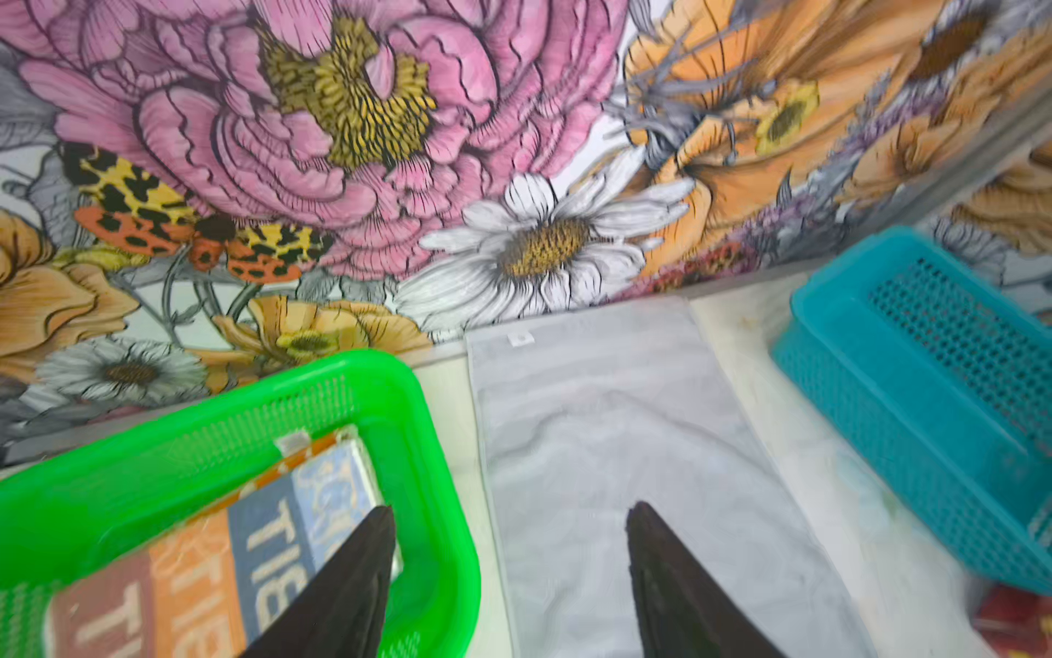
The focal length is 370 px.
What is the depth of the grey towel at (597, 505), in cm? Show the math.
Real span: about 33.4 cm
Edges: (494, 524), (778, 474)
Span in pixels = sqrt((778 - 494)^2 + (524 - 474)^2) = 288 px
Distance from the camera = focal length * real span / span in pixels = 370 * 33.4 / 288 = 42.9 cm
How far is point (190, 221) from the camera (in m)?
0.27
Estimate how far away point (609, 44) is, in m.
0.25
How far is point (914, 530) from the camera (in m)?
0.41
